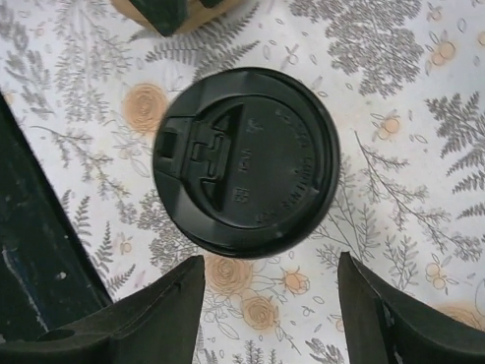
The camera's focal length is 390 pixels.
Hey, how wide's the lid @ (246,162) (centimetres)? No need to be exact.

around 9 centimetres

